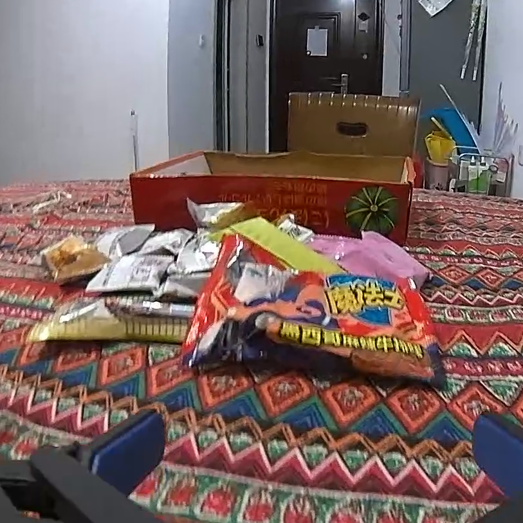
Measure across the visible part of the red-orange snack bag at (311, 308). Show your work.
Physical span ≈ 14.6 cm
Endpoints: (198, 299), (429, 318)
Span in pixels = √((429 - 198)² + (318 - 299)²) = 232 px
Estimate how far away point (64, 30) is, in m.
2.557
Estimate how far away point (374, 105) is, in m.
1.332
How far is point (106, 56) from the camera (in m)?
2.615
